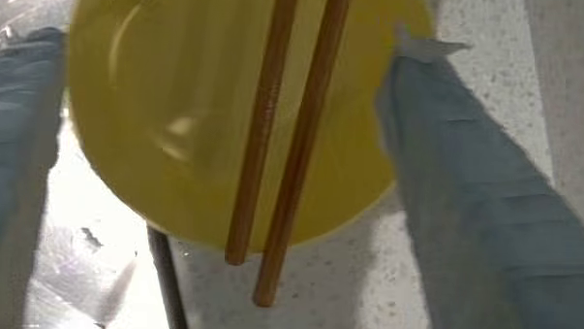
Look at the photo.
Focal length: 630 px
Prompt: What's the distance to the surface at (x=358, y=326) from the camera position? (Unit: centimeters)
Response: Approx. 28.2 cm.

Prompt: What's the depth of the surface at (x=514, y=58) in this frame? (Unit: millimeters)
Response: Approx. 278 mm.

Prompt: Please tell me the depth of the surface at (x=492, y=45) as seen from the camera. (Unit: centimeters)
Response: Approx. 27.7 cm.

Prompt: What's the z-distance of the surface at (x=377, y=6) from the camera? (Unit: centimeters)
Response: Approx. 24.5 cm.

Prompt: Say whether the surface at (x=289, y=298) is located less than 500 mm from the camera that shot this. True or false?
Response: True.

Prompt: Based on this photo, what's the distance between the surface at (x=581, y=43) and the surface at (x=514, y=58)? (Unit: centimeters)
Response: Approx. 2.5 cm.

